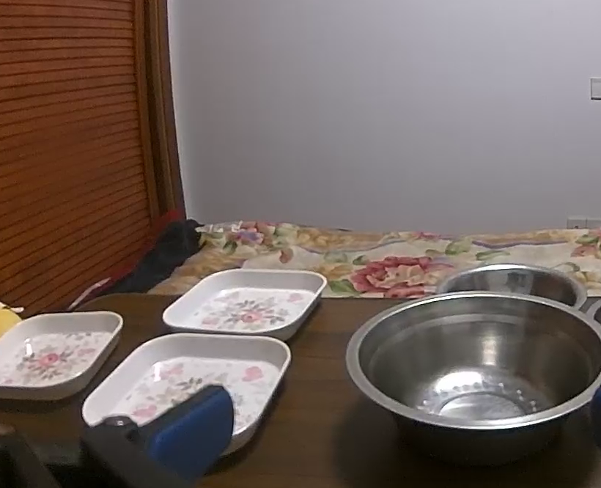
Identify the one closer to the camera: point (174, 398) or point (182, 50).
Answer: Point (174, 398)
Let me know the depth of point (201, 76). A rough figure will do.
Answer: Roughly 245cm
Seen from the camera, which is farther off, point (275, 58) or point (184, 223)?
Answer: Point (275, 58)
